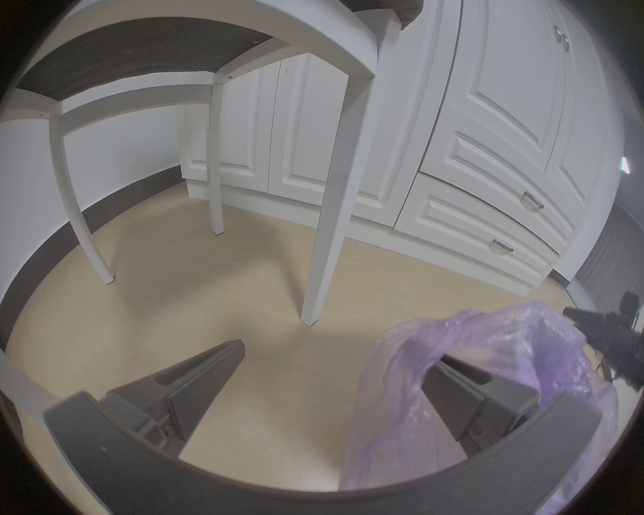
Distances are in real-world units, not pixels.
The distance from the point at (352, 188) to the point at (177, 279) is 395 mm.
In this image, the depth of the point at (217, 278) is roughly 344 mm.
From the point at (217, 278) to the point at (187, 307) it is 90 mm.
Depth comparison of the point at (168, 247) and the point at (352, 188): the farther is the point at (168, 247).
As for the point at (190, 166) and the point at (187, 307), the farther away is the point at (190, 166).
